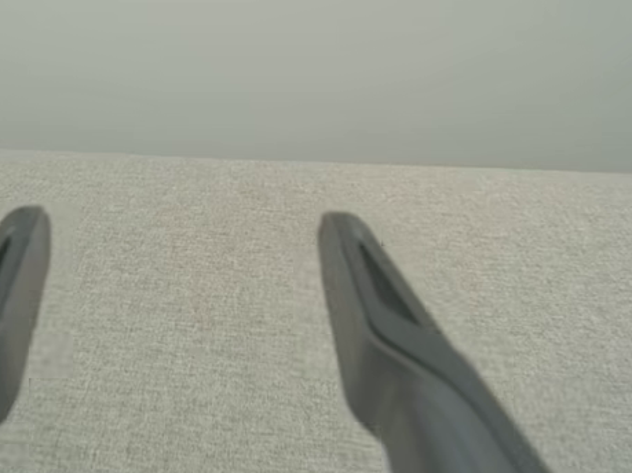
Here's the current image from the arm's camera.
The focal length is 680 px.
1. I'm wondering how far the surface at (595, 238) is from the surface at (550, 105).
11.9 inches.
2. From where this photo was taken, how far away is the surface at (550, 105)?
26.5 inches.
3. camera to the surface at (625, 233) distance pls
16.3 inches.
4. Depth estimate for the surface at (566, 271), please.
14.7 inches.
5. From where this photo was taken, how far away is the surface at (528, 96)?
26.3 inches.
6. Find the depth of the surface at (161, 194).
16.0 inches.
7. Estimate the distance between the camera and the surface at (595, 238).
15.9 inches.
